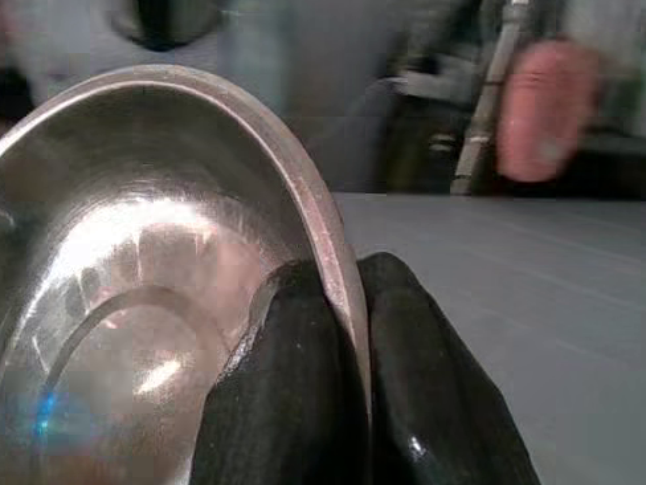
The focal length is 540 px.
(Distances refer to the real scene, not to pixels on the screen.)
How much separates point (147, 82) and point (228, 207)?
0.035 metres

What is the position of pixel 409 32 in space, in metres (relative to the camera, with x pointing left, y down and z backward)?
(-0.127, -0.310, -0.809)

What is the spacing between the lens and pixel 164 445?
131 mm

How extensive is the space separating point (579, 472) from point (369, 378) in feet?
0.854

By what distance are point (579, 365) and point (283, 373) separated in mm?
358

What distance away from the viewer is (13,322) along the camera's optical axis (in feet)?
0.551

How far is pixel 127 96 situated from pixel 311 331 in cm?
8.8

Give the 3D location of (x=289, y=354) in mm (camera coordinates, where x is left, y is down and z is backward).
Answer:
(4, 13, -63)

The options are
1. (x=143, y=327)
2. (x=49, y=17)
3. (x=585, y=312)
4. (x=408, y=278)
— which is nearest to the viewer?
(x=408, y=278)

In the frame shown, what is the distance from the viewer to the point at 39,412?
6.25 inches

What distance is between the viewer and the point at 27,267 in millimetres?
167

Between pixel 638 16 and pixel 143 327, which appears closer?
pixel 143 327

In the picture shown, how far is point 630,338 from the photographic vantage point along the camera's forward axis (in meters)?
0.405

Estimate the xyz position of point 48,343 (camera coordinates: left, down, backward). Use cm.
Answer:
(8.6, 3.2, -16.4)

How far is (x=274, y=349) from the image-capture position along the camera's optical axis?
6.5 centimetres

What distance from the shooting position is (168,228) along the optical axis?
15.0 centimetres

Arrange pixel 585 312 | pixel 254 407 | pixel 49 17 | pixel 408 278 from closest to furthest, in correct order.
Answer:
pixel 254 407 → pixel 408 278 → pixel 585 312 → pixel 49 17

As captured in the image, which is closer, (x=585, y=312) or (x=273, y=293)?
(x=273, y=293)

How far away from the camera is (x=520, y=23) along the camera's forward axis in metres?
0.614

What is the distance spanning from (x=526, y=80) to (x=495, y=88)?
63 millimetres

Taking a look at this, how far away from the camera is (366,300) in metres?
0.077

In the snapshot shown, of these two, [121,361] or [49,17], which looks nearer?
[121,361]
